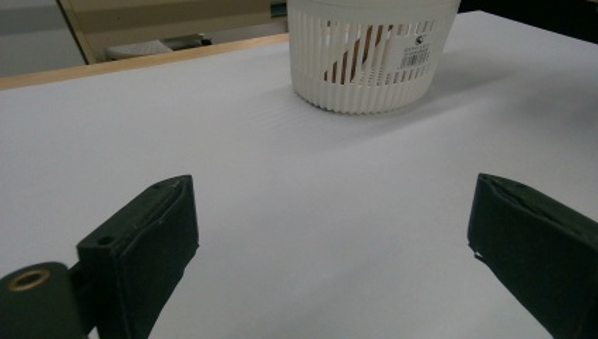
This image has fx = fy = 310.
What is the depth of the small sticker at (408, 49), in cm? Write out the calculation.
True span: about 2.6 cm
Endpoints: (407, 37), (410, 67)
Span in pixels = sqrt((410 - 407)^2 + (67 - 37)^2) = 30 px
Distance = focal length * true span / span in pixels = 310 * 2.6 / 30 = 26.9 cm
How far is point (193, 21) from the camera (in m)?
1.321
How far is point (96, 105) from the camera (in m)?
0.299
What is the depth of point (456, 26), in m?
0.503
